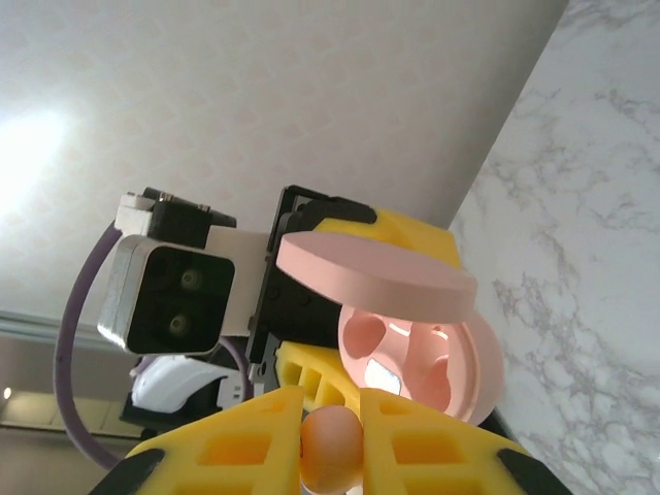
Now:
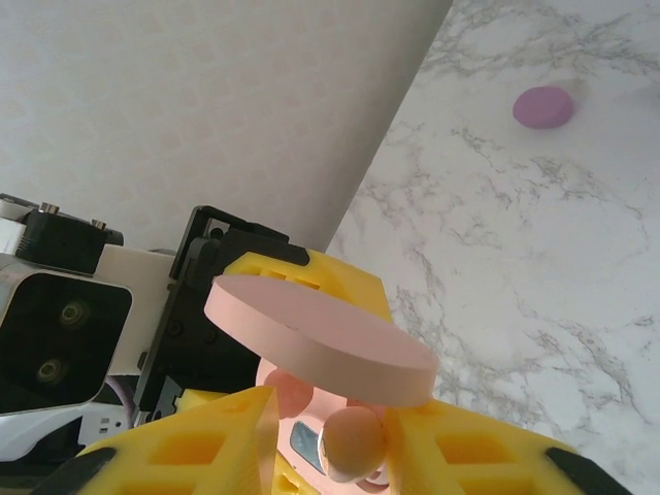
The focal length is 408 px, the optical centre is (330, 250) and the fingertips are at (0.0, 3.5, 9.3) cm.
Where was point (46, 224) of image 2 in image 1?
[165, 209]
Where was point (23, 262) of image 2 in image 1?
[152, 239]
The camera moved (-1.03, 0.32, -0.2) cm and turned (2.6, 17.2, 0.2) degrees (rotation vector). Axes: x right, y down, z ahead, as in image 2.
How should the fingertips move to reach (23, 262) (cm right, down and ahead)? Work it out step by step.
Match in image 1: (152, 239)
Lens distortion: small
With the camera's turn undone = (152, 239) rotated by (-2.6, -17.2, -0.2) degrees = (-22, 258)
Shift in x = -22 - 23 = -45 px
Pixels from centre = -22 - 330 = -352 px
Depth = (focal length × move right - pixels from centre × move ahead) / shift = (408 × (-1.03) - (-352) × (-0.2)) / (-45) = (-420.24 - 70.4) / (-45) = -490.64 / (-45) = 10.9 cm
Right of the camera = (x - centre x) × depth / focal length = (23 - 330) × 10.9 / 408 = -8.2 cm
Down from the camera = (y - centre y) × depth / focal length = (262 - 250) × 10.9 / 408 = 0.3 cm
Offset = (right, down, depth) - fingertips = (-8.2, 0.3, 10.9) - (0.0, 3.5, 9.3) = (-8.2, -3.2, 1.6) cm
Would closing now pinch that exact spot? no
